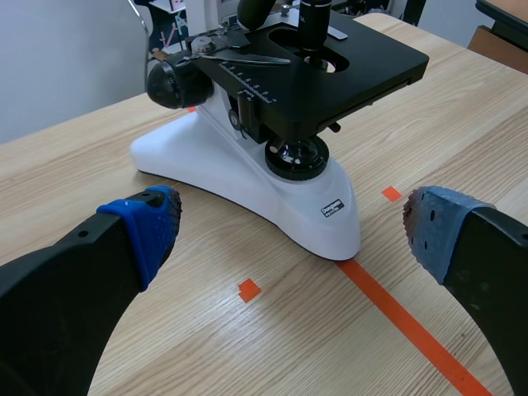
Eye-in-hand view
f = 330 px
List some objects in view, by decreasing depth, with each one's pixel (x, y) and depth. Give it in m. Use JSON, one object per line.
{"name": "orange tape", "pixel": [391, 193], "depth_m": 0.404}
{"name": "orange tape", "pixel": [248, 289], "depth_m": 0.325}
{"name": "orange tape", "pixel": [457, 374], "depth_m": 0.276}
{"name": "white and black microscope", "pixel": [264, 78], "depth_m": 0.223}

